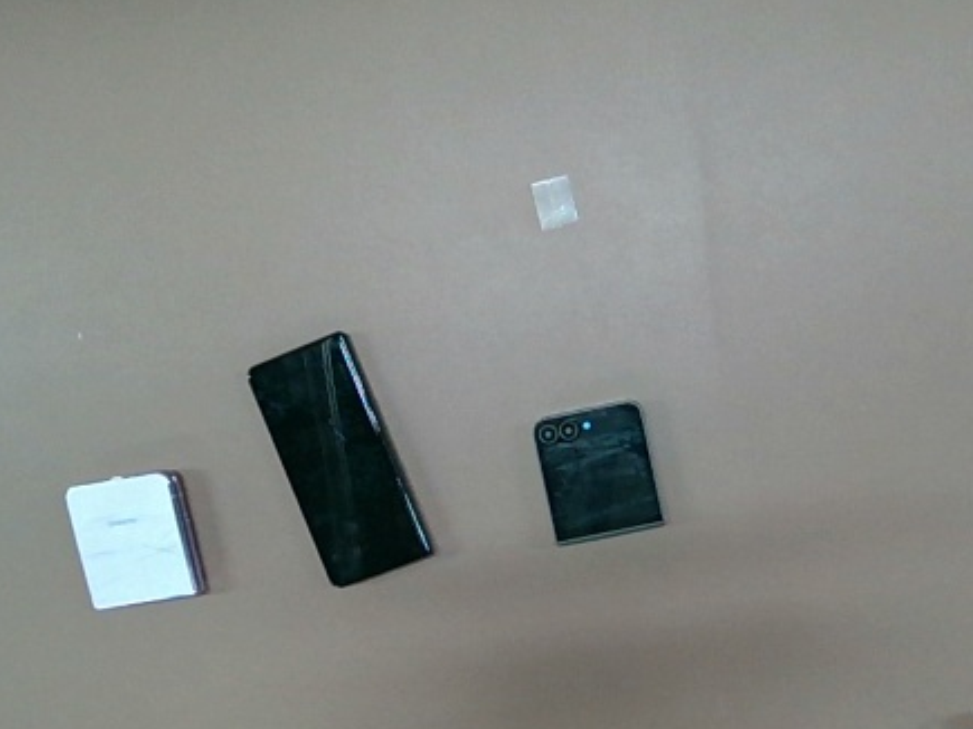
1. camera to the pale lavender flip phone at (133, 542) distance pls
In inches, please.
22.7 in
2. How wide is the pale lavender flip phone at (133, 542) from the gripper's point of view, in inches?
3.1 in
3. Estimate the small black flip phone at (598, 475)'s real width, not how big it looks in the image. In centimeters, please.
7.0 cm
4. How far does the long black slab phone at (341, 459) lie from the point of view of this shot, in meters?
0.572 m
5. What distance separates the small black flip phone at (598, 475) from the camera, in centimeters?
56.7 cm
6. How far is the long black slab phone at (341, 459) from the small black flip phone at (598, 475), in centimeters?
17.0 cm
